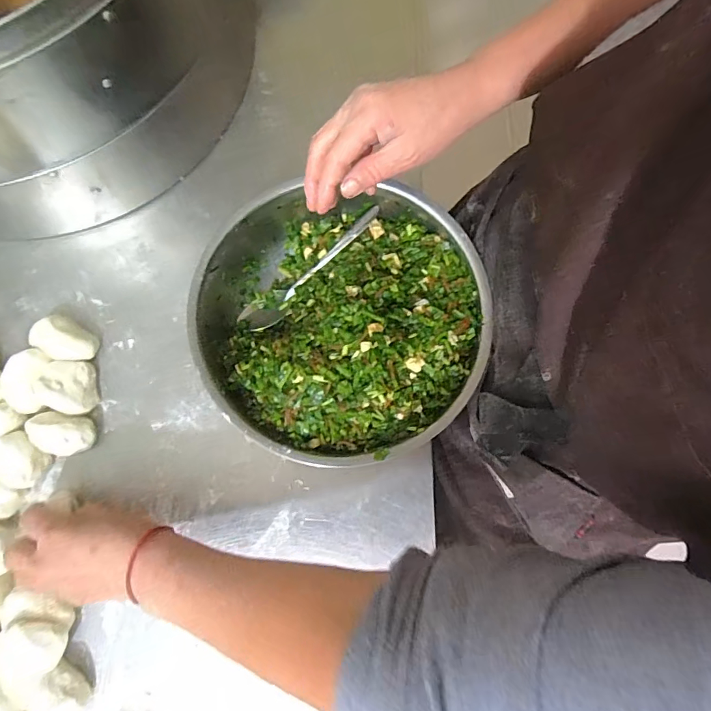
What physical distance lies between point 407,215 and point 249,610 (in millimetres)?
345

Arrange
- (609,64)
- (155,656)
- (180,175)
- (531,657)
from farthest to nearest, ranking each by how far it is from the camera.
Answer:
(180,175), (155,656), (609,64), (531,657)

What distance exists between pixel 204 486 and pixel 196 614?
0.15 meters

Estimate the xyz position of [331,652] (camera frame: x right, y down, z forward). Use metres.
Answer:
(-0.013, 0.160, 0.236)

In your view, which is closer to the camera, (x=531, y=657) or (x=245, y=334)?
(x=531, y=657)

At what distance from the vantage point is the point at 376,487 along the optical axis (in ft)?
1.40

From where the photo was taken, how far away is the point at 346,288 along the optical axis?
384 millimetres

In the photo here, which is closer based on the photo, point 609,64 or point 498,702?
point 498,702

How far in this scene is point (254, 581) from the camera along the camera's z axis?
29.3 cm

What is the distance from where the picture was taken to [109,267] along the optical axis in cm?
46.1

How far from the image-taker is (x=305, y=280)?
16.86 inches

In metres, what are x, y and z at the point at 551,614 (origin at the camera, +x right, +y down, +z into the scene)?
(0.079, 0.105, 0.177)

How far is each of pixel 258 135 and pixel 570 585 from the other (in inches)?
20.23

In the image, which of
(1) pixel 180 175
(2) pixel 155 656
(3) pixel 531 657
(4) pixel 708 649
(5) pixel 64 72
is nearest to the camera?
(4) pixel 708 649

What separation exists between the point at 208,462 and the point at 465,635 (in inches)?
11.90

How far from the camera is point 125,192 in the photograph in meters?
0.46

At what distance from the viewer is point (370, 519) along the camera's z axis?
42.2 centimetres

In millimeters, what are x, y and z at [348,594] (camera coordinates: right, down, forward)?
(-5, 148, 272)

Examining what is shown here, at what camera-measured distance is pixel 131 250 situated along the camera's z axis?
1.525ft

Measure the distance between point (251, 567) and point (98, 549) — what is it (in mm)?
121

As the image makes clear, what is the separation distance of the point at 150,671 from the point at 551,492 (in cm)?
38.9

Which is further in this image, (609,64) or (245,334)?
(245,334)

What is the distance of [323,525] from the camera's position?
41.9 cm
